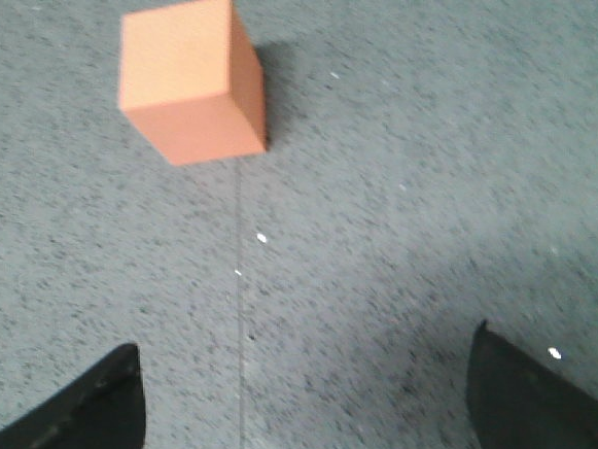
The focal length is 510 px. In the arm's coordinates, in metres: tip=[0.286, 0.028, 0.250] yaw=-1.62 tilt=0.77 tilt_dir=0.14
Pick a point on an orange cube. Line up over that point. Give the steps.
Orange cube: pixel (190, 88)
Spot straight below the gripper: (364, 410)
Offset right in the image ≈ -0.070 m
Offset up in the image ≈ 0.152 m
Image right, in the arm's axes = (cos(yaw), sin(yaw)) = (cos(-1.62), sin(-1.62)) = (-0.049, -0.999)
Image up, in the arm's axes = (-sin(yaw), cos(yaw)) = (0.999, -0.049)
Move = offset right * image right + offset up * image up = -0.070 * (-0.049, -0.999) + 0.152 * (0.999, -0.049) = (0.155, 0.062) m
New position = tip + move = (0.286, 0.028) + (0.155, 0.062) = (0.441, 0.090) m
Distance to move = sqrt(0.155^2 + 0.062^2) = 0.167 m
Lined up before the move (within 0.02 m)? 0.167 >= 0.02, so no
